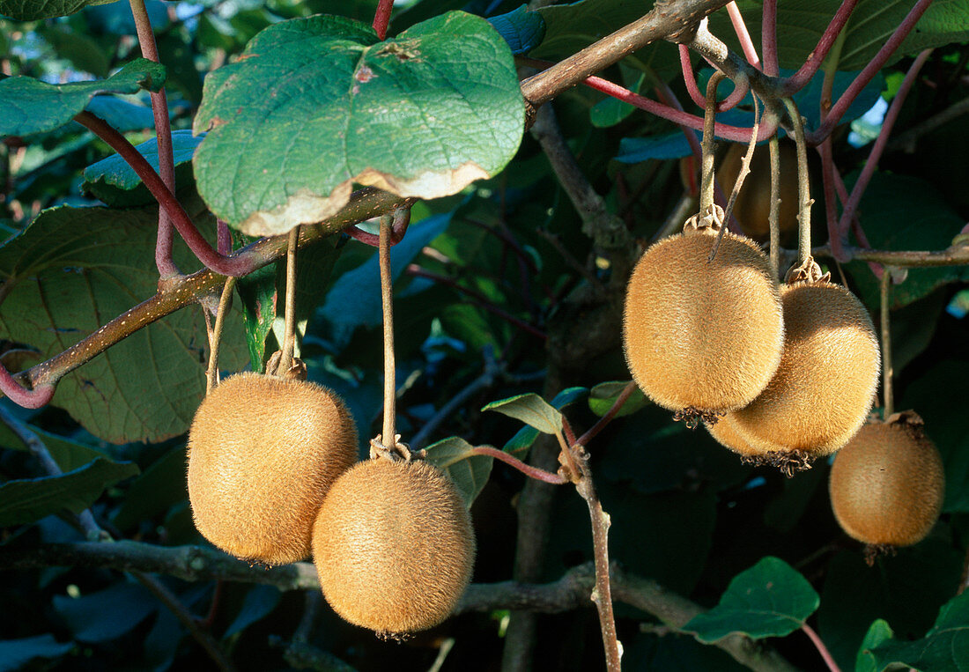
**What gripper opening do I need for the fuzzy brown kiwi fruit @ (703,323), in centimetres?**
5.5 centimetres

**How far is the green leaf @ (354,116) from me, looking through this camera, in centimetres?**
32.0 centimetres

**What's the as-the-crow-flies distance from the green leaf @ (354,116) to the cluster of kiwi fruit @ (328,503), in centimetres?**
13.8 centimetres

